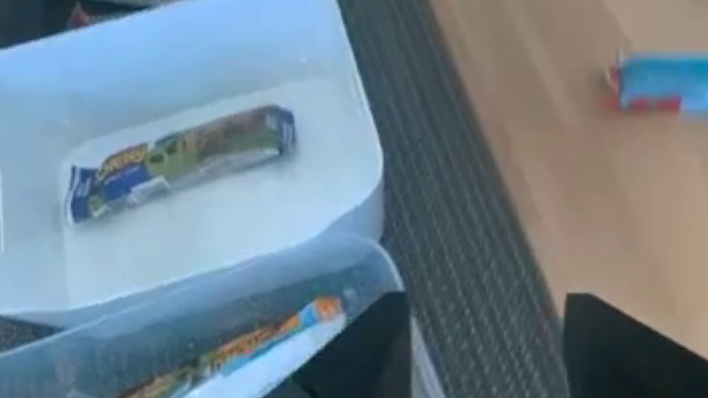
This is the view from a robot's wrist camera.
> Please tell me how long the Chewy bar @ (249, 138) is. Answer in cm. Tell me briefly.
13.4 centimeters end to end.
> Let's figure out how wide the Chewy bar @ (249, 138) is. Answer in cm. Tell me briefly.
About 3.0 centimeters, judging by the image.
